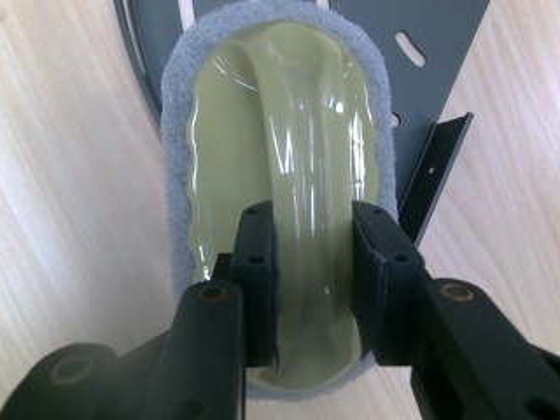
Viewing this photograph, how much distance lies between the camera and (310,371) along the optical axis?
9.5cm

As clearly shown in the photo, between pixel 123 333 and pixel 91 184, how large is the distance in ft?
0.301

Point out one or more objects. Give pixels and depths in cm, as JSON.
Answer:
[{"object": "dark slotted tray", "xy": [433, 53], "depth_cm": 23.7}, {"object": "table", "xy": [20, 217], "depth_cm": 21.7}]

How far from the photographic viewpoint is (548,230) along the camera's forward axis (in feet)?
0.850

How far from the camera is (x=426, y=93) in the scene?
0.239 metres

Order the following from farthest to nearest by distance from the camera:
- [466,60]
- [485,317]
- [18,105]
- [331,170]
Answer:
[466,60]
[18,105]
[331,170]
[485,317]

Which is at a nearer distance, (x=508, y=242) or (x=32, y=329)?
(x=32, y=329)

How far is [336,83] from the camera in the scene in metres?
0.094

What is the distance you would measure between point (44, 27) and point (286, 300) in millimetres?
217

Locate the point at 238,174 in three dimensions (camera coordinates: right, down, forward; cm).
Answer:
(-1.2, -1.0, 10.9)

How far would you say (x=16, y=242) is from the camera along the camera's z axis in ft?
0.716

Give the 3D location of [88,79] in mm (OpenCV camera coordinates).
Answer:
(-109, -74, 215)

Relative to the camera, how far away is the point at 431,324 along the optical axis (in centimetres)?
6.8

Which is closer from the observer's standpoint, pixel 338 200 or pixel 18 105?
pixel 338 200

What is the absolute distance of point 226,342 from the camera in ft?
0.194

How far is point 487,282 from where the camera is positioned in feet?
0.846

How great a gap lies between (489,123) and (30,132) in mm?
280

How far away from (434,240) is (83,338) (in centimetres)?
22.9
